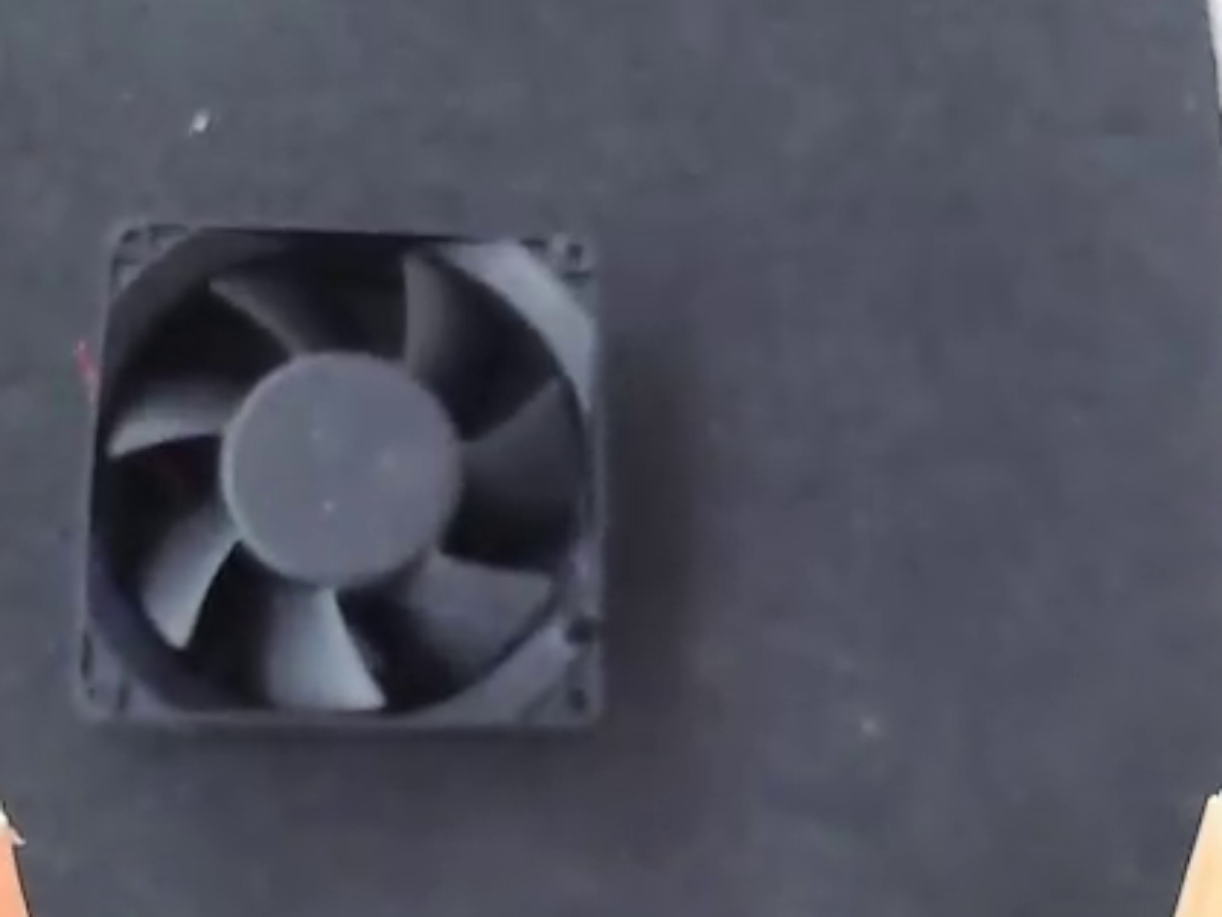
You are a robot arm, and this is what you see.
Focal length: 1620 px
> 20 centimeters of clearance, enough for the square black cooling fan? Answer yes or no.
Yes.
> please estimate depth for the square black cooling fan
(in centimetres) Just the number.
28.3
